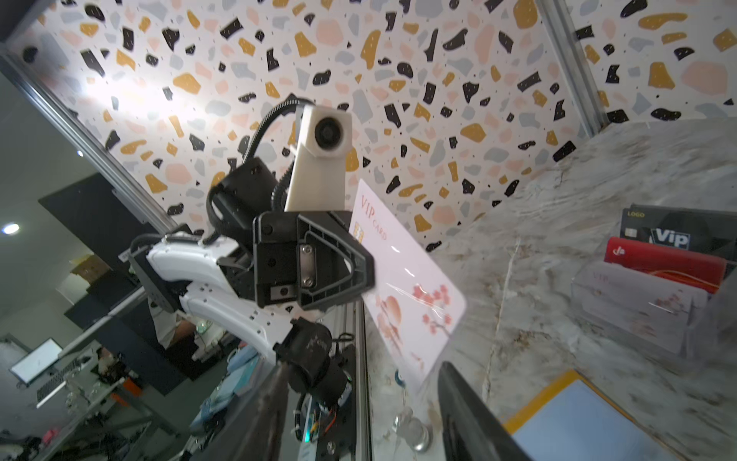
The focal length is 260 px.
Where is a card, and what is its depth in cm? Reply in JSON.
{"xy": [415, 303], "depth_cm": 10.2}
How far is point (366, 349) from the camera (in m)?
0.538
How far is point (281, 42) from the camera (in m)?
0.600
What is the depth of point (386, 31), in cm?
59.4
